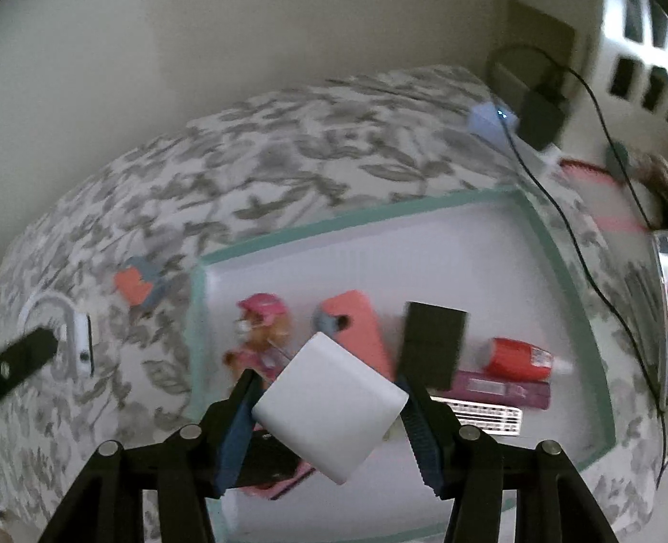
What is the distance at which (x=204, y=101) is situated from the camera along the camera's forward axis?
441 millimetres

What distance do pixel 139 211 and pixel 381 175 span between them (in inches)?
12.35

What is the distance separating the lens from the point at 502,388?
0.544ft

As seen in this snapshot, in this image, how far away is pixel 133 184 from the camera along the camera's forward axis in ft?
1.236

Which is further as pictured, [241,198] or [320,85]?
[320,85]

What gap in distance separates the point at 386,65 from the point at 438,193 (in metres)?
0.344

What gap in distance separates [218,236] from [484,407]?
0.279 m

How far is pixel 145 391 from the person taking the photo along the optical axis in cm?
21.7

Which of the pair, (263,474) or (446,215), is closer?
(263,474)

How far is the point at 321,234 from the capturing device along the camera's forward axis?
0.808 feet

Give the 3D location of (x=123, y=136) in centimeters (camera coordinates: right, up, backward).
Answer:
(-42.0, 28.7, -44.0)

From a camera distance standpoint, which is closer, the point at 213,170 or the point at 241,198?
the point at 241,198

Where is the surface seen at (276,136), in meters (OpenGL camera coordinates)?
(-0.073, 0.177, -0.350)

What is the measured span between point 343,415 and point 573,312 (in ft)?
0.683

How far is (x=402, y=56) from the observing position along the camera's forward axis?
16.66 inches

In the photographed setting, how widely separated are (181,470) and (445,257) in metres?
0.228

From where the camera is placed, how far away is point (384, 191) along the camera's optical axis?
0.915 ft

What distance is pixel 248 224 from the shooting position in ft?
0.936

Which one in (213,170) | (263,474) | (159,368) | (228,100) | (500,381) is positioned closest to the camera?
(263,474)

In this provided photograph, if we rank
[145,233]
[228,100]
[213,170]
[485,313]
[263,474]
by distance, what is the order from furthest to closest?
[228,100], [213,170], [145,233], [485,313], [263,474]

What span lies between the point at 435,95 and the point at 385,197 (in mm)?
228

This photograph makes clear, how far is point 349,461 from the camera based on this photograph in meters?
0.083

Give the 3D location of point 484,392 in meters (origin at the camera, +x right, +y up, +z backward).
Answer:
(0.102, -0.079, -0.167)
